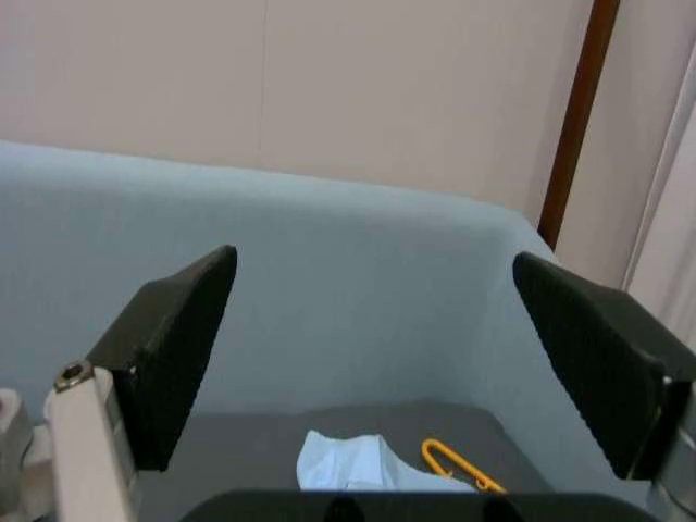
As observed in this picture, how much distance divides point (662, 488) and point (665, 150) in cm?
134.5

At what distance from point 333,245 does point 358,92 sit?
10.84 inches

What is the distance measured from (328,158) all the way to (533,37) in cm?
56.3

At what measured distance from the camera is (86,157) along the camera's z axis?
63.8 centimetres

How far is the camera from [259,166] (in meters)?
0.78

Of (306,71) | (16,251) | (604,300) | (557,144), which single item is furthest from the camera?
(557,144)

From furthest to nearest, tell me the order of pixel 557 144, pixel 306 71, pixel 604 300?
pixel 557 144 > pixel 306 71 > pixel 604 300

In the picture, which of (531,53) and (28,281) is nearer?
(28,281)

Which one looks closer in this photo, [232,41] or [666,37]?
[232,41]

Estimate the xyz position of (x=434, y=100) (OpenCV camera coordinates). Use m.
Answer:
(0.215, -0.295, 0.848)

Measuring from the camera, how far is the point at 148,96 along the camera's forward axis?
69.7 centimetres

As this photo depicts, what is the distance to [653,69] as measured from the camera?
101.0 cm

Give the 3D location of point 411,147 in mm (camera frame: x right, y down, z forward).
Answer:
(162, -214, 863)

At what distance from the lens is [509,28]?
851 millimetres

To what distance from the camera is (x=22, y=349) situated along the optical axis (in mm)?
619

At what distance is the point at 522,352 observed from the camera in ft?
2.58

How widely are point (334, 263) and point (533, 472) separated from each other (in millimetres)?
514

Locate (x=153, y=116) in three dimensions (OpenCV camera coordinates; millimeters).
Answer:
(-386, -223, 707)

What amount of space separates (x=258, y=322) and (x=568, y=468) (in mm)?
634

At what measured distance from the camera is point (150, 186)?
63.6 centimetres

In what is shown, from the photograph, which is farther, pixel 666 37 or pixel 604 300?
pixel 666 37

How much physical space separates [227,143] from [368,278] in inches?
14.66

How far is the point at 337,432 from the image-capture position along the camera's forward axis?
0.72 meters
